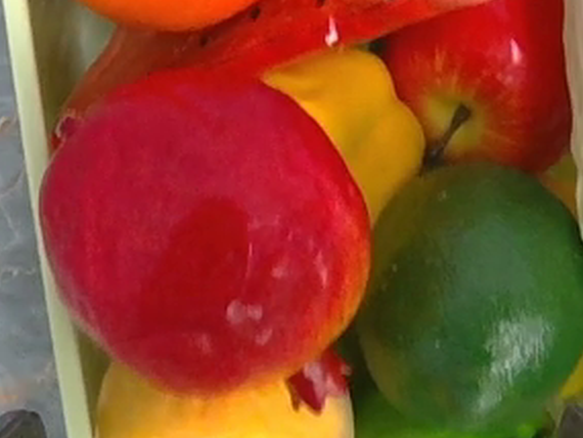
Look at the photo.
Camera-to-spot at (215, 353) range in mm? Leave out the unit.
179

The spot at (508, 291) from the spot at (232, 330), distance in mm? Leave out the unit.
74

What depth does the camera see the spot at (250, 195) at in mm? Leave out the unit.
180

